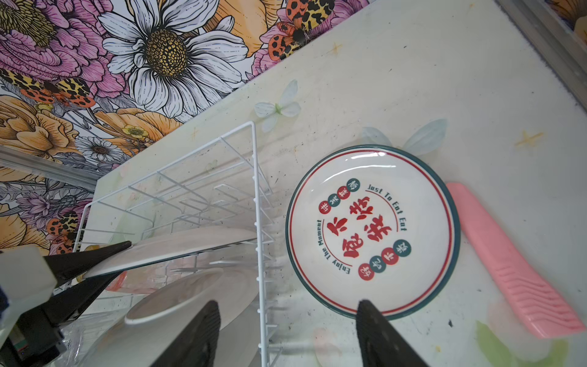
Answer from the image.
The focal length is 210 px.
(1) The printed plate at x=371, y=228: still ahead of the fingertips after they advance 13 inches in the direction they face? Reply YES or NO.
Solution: NO
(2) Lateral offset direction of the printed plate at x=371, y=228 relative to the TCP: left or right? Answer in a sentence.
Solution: Relative to my fingers, the printed plate at x=371, y=228 is on my right.
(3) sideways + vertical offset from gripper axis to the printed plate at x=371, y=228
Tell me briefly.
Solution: Shift 4.3 inches right and 2.6 inches down.
